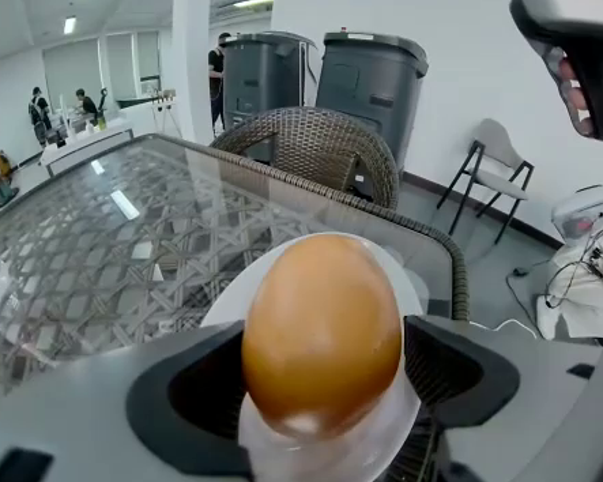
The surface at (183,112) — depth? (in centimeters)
Somewhere near 144.8 centimeters.

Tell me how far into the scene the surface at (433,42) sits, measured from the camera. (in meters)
Roughly 0.910 meters from the viewpoint.

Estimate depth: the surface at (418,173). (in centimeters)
Around 159.0 centimeters.

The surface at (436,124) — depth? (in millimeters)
I'd estimate 1271 millimeters.

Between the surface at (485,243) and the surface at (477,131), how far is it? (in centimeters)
I get 87.8 centimeters.

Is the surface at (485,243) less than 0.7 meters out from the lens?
No.

